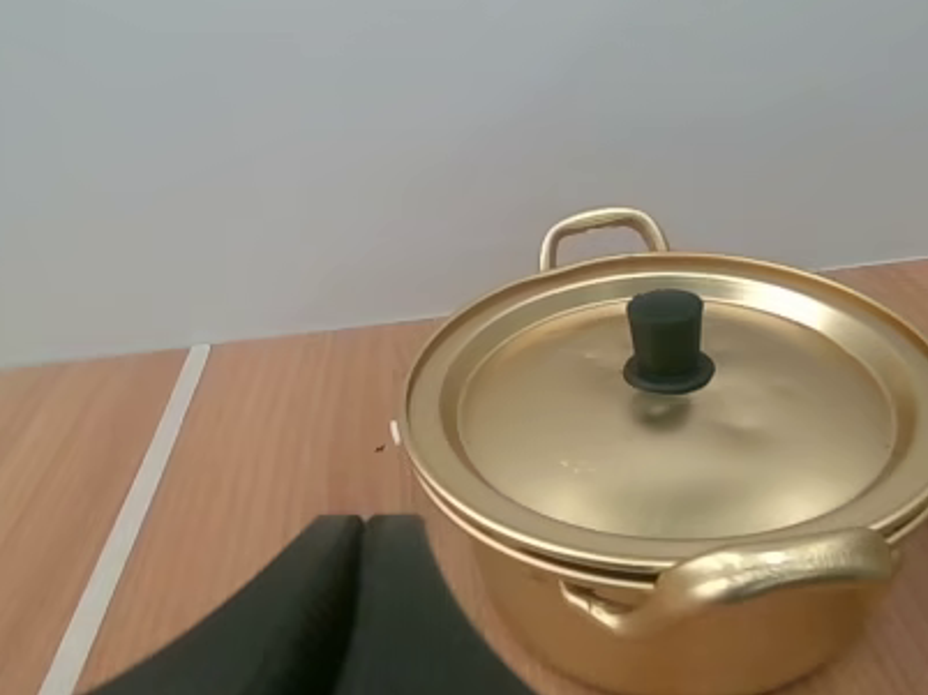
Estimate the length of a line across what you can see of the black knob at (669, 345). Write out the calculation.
Physical size ≈ 3.2 cm
Endpoints: (669, 289), (669, 393)
Size in the image = 393 − 289 = 104 px
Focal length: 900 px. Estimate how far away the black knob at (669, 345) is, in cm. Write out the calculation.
Distance from the camera = focal length × physical size / size in the image = 900 × 3.2 / 104 = 27.7 cm
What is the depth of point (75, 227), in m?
0.466
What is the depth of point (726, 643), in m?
0.234
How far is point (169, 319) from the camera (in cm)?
49.7
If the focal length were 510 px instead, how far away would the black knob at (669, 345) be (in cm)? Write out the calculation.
Distance from the camera = focal length × physical size / size in the image = 510 × 3.2 / 104 = 15.7 cm
